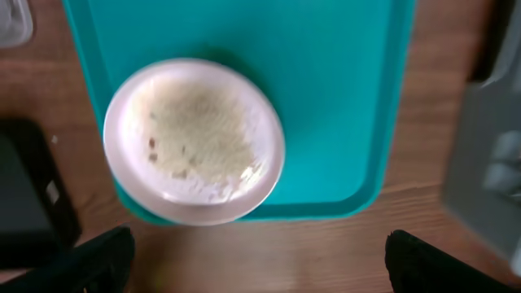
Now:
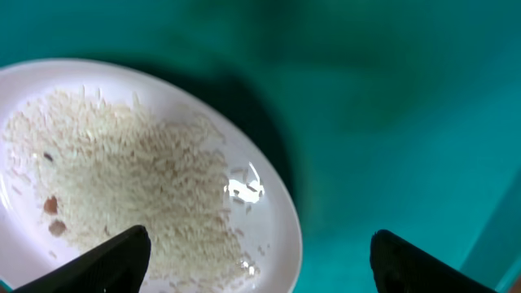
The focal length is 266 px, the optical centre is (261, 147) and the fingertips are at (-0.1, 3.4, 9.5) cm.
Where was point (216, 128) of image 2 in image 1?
[236, 86]
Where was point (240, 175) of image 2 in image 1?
[249, 109]
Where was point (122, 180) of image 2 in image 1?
[191, 120]
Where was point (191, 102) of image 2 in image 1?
[224, 75]
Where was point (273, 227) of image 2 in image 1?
[268, 136]
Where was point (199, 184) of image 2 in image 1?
[229, 117]
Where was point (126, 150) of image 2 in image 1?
[193, 104]
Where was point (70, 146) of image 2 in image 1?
[165, 107]
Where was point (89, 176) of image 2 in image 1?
[174, 121]
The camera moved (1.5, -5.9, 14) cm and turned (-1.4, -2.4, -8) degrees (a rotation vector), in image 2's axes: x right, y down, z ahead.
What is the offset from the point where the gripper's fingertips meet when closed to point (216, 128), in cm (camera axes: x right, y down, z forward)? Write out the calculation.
Same point in image 1: (236, 86)
Lens distortion: small
With the camera's turn undone = (236, 86) rotated by (1.4, 2.4, 8) degrees = (256, 77)
Shift in y = 77 - 128 = -51 px
Pixels from centre = 77 - 147 = -70 px
Depth = (focal length * move down - pixels from centre * move ahead) / shift = (266 * (-5.9) - (-70) * 14) / (-51) = (-1569.4 - (-980)) / (-51) = -589.4 / (-51) = 11.6 cm
Right of the camera = (x - centre x) * depth / focal length = (216 - 261) * 11.6 / 266 = -2.0 cm
Down from the camera = (y - centre y) * depth / focal length = (128 - 147) * 11.6 / 266 = -0.8 cm
Offset = (right, down, depth) - fingertips = (-2.0, -0.8, 11.6) - (-0.1, 3.4, 9.5) = (-1.9, -4.2, 2.1) cm
Is that point where the fingertips would close? no
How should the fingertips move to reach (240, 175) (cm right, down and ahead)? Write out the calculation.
Same point in image 1: (249, 109)
Lens distortion: small
With the camera's turn undone = (249, 109) rotated by (1.4, 2.4, 8) degrees = (266, 102)
Shift in y = 102 - 175 = -73 px
Pixels from centre = 102 - 147 = -45 px
Depth = (focal length * move down - pixels from centre * move ahead) / shift = (266 * (-5.9) - (-45) * 14) / (-73) = (-1569.4 - (-630)) / (-73) = -939.4 / (-73) = 12.9 cm
Right of the camera = (x - centre x) * depth / focal length = (240 - 261) * 12.9 / 266 = -1.0 cm
Down from the camera = (y - centre y) * depth / focal length = (175 - 147) * 12.9 / 266 = 1.4 cm
Offset = (right, down, depth) - fingertips = (-1.0, 1.4, 12.9) - (-0.1, 3.4, 9.5) = (-0.9, -2.0, 3.4) cm
Is that point where the fingertips would close? no
